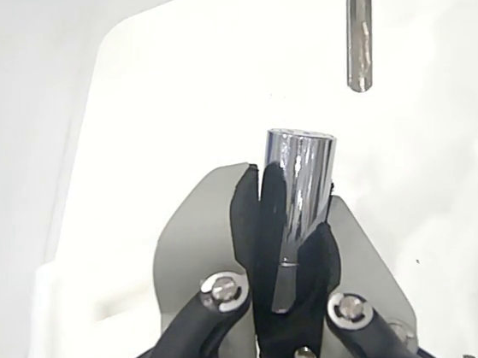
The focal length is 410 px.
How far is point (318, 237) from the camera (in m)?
0.11
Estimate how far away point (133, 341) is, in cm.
33.5
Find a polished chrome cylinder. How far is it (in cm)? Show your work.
Pixel: (303, 158)
Edge pixels: (286, 311), (301, 131)
Apparent size = sqrt((301 - 286)**2 + (311 - 131)**2) = 181 px
Actual size ~ 4.8 cm
Depth = focal length * actual size / apparent size = 410 * 4.8 / 181 = 10.9 cm
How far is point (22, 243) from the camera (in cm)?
134.9
